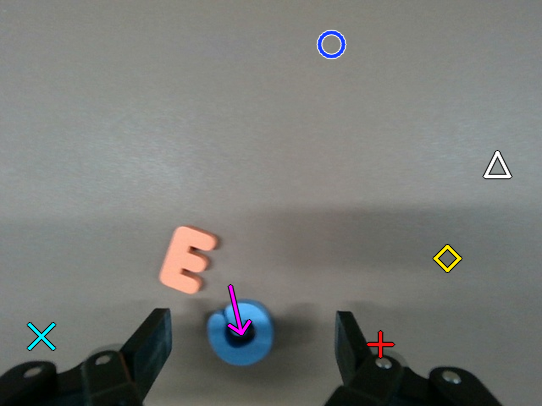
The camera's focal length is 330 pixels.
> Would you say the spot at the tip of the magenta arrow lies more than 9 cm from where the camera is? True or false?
True
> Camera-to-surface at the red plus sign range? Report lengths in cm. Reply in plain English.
The surface at the red plus sign sits about 17.1 cm away.
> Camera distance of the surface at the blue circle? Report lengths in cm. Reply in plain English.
Roughly 16.7 cm.
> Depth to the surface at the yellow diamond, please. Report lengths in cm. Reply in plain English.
Looks like 16.9 cm.
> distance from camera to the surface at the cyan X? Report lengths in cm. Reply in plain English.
Somewhere near 17.4 cm.
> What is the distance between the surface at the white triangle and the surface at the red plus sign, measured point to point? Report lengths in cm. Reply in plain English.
Somewhere around 11.1 cm.
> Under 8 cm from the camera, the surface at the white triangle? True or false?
False
